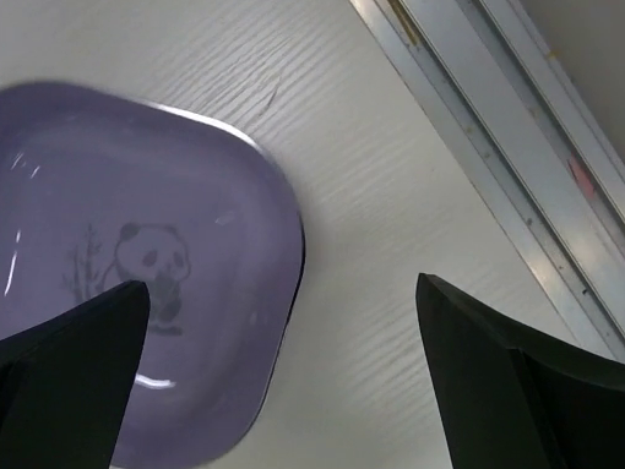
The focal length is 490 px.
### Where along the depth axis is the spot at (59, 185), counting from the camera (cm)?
Roughly 21.0 centimetres from the viewpoint.

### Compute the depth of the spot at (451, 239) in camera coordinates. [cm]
About 21.7 centimetres from the camera.

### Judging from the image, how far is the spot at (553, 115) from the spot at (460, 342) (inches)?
Best guess: 6.1 inches.

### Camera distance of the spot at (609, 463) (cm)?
5.9 centimetres.

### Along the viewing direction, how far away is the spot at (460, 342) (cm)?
The spot at (460, 342) sits about 11.1 centimetres away.

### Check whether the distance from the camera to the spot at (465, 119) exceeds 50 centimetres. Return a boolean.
False

